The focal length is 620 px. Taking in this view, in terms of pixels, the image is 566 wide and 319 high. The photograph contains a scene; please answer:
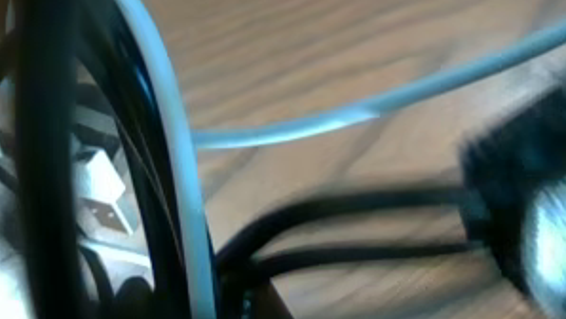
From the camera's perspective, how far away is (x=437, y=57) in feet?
0.997

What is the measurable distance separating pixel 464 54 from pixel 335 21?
83mm

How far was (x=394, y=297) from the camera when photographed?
318 millimetres

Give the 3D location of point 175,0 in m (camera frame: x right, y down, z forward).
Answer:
(-0.040, -0.059, 0.221)

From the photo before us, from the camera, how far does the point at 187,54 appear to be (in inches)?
8.99

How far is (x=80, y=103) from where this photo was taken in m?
0.207

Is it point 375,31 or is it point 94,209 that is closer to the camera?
point 94,209

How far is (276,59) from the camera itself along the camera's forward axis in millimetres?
251

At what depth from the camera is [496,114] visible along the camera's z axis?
0.337 metres

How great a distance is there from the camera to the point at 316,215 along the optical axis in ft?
0.918

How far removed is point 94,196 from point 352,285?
13.7 centimetres

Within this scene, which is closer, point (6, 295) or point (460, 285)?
point (6, 295)

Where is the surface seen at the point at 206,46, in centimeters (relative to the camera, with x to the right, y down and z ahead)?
(-3.0, -4.3, 23.2)

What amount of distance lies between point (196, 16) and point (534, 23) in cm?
20.0

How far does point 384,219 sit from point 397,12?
0.317 feet

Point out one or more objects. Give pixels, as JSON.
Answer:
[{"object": "white cable", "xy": [168, 114]}]

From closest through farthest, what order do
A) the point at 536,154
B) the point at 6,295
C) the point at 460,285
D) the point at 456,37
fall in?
the point at 536,154 → the point at 6,295 → the point at 456,37 → the point at 460,285

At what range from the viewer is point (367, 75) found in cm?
28.0
